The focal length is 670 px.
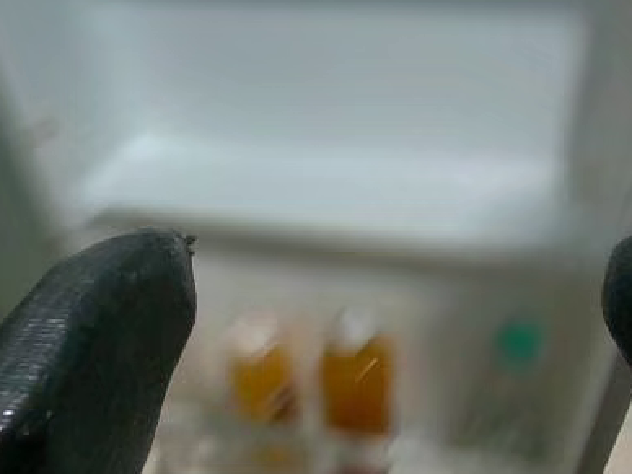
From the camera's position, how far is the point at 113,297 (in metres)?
0.077

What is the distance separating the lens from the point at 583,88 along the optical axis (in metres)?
0.329

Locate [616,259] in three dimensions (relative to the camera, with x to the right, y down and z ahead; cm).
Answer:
(4.6, 0.4, 9.8)

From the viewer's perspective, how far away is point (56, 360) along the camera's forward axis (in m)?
0.067

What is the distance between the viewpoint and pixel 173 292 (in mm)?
88

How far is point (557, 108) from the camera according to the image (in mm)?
345

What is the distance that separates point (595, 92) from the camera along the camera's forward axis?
12.70 inches

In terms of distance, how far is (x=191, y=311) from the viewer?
97 mm

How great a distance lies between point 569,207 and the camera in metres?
0.354

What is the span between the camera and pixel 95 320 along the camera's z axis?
2.87 inches
